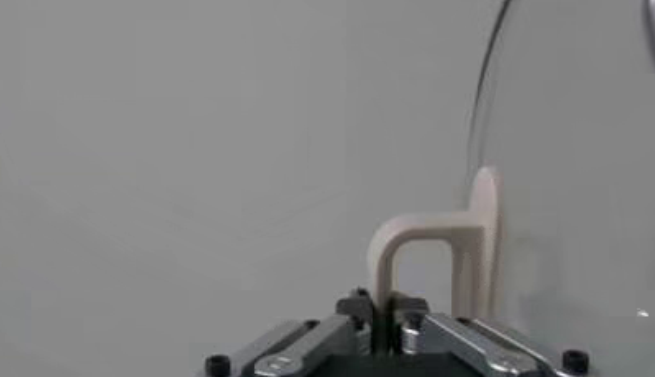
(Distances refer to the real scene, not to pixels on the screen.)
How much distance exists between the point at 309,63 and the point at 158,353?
44.2cm

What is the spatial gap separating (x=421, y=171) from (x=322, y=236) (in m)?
0.14

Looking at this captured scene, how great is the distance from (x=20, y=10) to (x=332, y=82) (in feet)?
1.28

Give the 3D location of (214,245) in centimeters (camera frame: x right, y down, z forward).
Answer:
(-14.1, 7.0, 68.5)

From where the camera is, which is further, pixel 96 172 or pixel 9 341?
pixel 9 341

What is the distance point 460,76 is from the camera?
56.9 cm

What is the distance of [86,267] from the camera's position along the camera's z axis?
0.73 metres

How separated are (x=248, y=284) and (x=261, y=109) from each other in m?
0.22

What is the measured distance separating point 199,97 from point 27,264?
35.1 centimetres

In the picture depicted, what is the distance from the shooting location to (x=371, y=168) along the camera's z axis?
2.029 ft

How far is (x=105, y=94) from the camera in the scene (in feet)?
2.17

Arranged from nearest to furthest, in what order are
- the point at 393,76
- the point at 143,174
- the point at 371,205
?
the point at 393,76, the point at 371,205, the point at 143,174

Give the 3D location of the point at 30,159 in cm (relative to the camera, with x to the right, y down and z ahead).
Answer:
(-38.1, -3.7, 70.6)

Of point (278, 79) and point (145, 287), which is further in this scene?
point (145, 287)

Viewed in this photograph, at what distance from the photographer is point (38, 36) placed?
2.165 feet

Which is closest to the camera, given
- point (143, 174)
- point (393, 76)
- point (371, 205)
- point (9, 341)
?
point (393, 76)

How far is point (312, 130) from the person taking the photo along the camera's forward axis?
621 millimetres

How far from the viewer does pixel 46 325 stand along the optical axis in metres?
0.77

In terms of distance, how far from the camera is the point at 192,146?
0.66m

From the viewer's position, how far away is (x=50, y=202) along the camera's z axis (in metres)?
0.72

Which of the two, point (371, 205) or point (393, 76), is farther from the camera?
point (371, 205)

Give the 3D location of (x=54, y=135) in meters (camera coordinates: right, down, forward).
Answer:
(-0.342, -0.067, 0.689)

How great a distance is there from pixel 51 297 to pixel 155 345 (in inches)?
6.26
